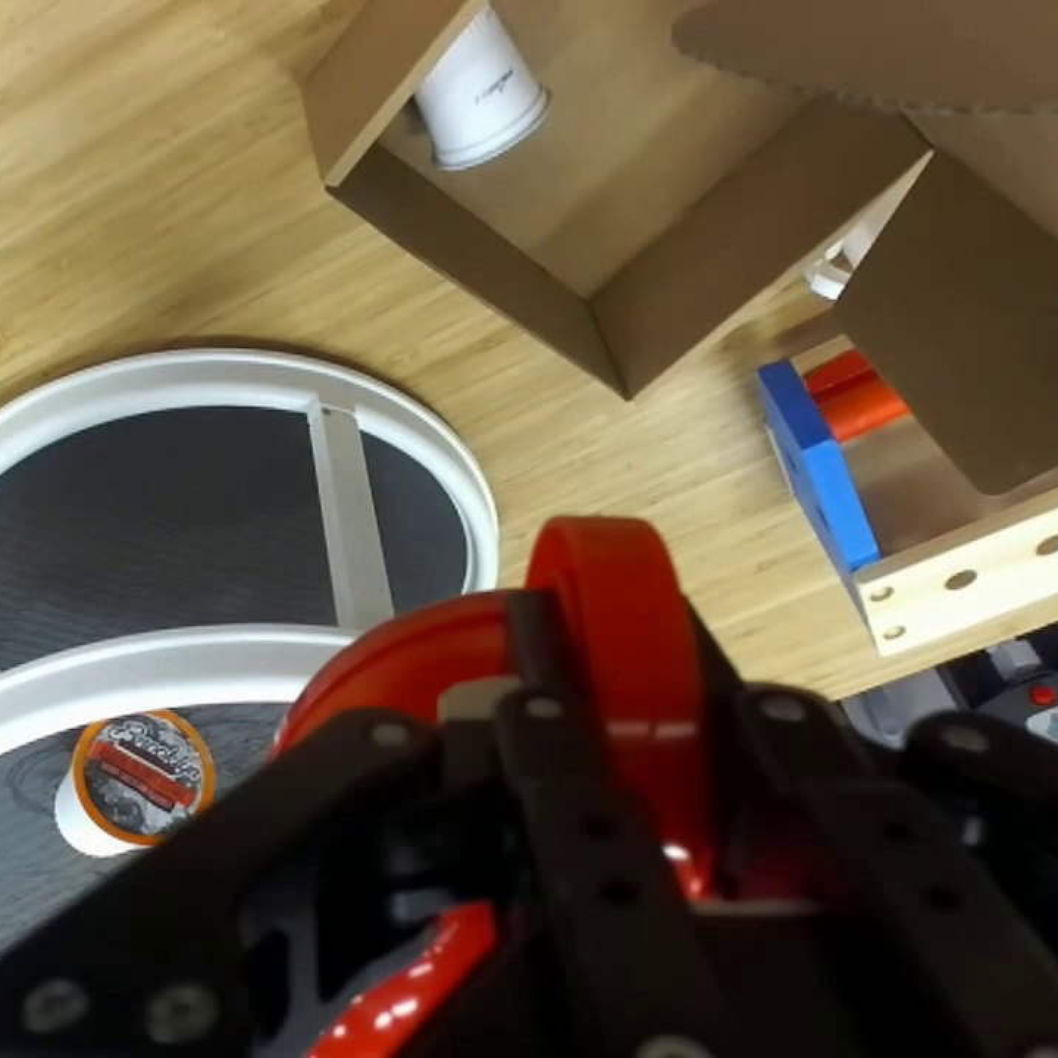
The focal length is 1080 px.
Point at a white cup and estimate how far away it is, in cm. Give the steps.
Position in the image: (481, 97)
Opposite edges: (426, 125), (524, 60)
Span in the image = sqrt((524 - 426)**2 + (125 - 60)**2) = 118 px
True span ~ 3.9 cm
Distance = focal length * true span / span in the image = 1080 * 3.9 / 118 = 35.7 cm
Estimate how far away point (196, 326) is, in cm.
47.5
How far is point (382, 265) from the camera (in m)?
0.465
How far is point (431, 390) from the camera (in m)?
0.522
